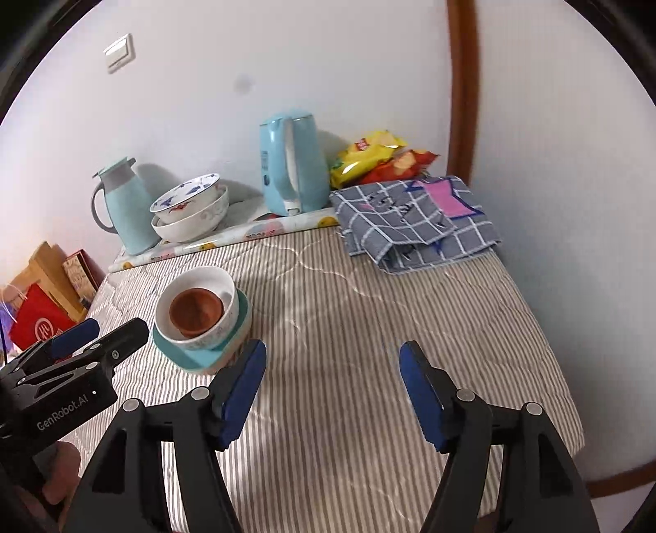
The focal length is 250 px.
Prompt: How far does the spot at (409, 332) lie from the point of view of this shot?
Response: approx. 0.313 metres

Prompt: Which of the spot at (258, 220) and the spot at (358, 297) is at the front, depth-wise?
Response: the spot at (358, 297)

Prompt: What's the 3D distance the spot at (117, 241) to the spot at (358, 297)?
Response: approx. 0.796 metres

Prompt: How far is the spot at (430, 138) from where the picture was taken?
Response: approx. 0.560 metres

Prompt: What's the camera depth reading for the spot at (493, 234)?
Response: approx. 0.363 metres

Prompt: Say how far the spot at (258, 220) is from the spot at (433, 136).
Response: approx. 0.498 metres

